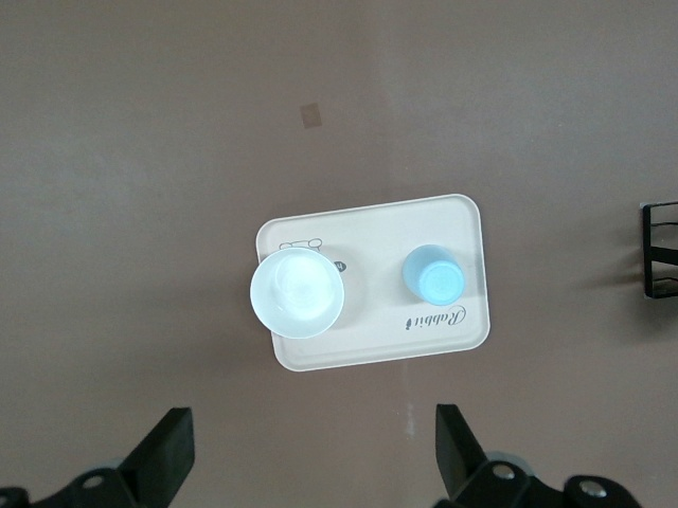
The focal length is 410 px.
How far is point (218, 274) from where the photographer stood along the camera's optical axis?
576mm

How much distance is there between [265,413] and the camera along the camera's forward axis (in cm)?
60.6

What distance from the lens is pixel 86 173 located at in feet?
1.829

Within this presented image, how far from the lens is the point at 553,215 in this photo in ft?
1.832

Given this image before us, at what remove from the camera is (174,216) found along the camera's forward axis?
56.5cm

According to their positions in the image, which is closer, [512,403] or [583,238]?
[583,238]

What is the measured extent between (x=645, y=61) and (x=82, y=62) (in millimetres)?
735

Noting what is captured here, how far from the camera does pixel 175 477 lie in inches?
5.30

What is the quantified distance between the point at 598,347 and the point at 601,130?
30.2 cm

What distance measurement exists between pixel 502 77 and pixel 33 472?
891 mm

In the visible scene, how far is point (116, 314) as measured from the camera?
23.12 inches

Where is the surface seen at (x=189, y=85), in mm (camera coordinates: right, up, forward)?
(-202, 229, 539)

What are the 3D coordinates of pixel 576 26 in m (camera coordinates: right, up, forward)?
(0.300, 0.297, 0.521)

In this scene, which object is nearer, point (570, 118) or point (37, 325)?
point (570, 118)

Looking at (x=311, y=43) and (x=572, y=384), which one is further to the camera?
(x=572, y=384)

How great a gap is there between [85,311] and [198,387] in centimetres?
19.6

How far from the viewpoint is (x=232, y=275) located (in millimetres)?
576
